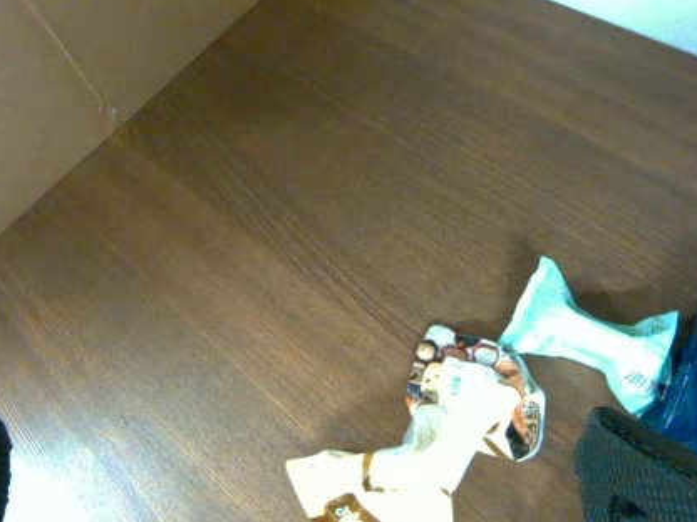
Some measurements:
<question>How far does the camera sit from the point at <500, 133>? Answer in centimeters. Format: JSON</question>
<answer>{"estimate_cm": 54.6}</answer>
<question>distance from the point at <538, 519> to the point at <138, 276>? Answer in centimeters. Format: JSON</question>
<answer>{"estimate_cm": 40.1}</answer>
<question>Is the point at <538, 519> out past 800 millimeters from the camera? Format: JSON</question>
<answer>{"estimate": false}</answer>
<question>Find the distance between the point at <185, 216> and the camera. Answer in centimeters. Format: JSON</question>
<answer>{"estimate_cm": 54.8}</answer>
